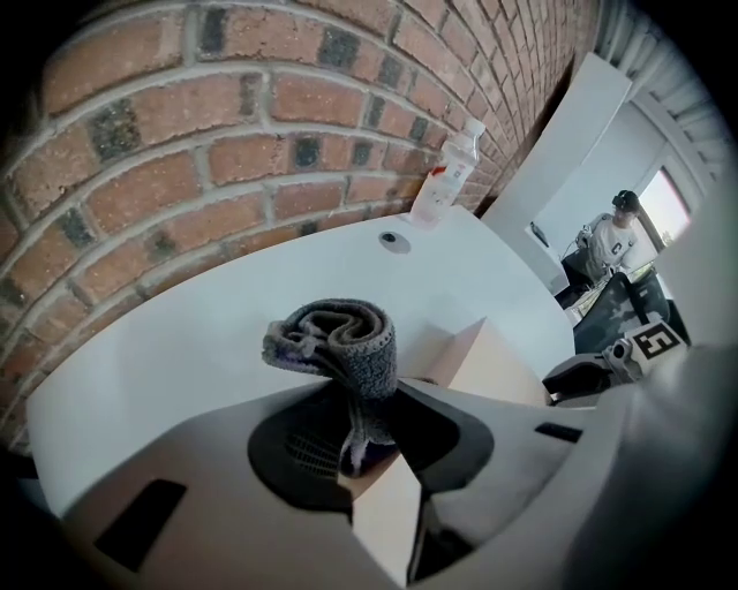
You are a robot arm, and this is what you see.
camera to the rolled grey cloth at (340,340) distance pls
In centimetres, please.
8.3 centimetres
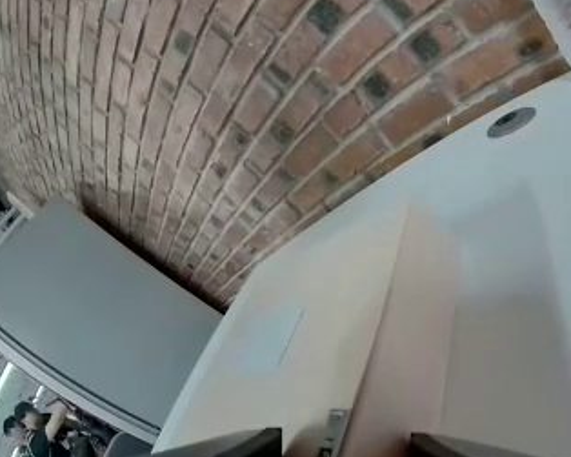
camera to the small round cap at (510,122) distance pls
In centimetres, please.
23.8 centimetres
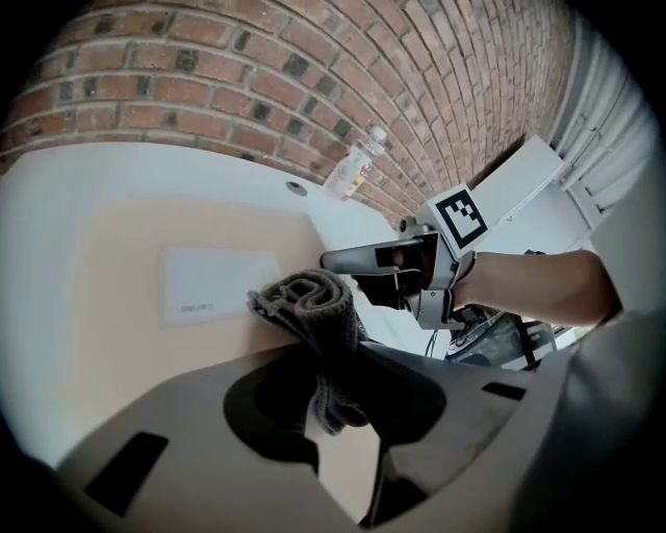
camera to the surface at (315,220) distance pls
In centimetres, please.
33.7 centimetres
